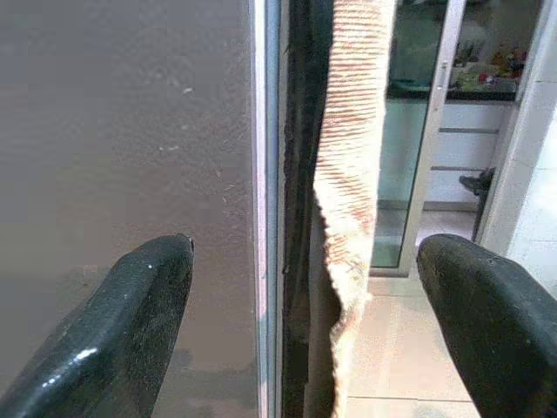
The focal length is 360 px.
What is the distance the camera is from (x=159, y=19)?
0.375 ft

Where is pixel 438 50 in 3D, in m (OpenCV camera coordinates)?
(0.487, -0.497, 1.105)

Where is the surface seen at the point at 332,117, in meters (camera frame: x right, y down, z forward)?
(0.014, -0.026, 0.100)

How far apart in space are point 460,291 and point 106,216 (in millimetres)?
135

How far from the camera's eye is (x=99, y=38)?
0.116 meters

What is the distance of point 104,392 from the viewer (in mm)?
58

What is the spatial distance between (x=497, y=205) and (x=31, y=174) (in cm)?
139.9

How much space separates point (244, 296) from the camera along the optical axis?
178 millimetres

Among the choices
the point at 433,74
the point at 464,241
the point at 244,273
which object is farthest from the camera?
the point at 433,74

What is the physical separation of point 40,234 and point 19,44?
7.6 cm

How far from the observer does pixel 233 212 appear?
0.153 meters

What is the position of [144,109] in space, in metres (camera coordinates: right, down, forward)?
(-0.050, -0.037, 0.129)

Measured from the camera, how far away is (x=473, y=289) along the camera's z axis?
7.6cm

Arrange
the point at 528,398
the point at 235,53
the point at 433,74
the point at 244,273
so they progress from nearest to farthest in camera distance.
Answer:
the point at 528,398 < the point at 235,53 < the point at 244,273 < the point at 433,74

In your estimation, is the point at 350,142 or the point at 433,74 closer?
the point at 350,142

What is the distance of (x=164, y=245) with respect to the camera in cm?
8.5

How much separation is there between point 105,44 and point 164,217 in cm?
6.7

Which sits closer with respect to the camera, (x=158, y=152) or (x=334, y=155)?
(x=334, y=155)

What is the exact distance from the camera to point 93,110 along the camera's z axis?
128 mm

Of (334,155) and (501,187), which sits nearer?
(334,155)

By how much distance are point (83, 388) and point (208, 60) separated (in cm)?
10.3

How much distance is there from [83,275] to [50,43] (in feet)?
0.323

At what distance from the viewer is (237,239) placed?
16.1 centimetres
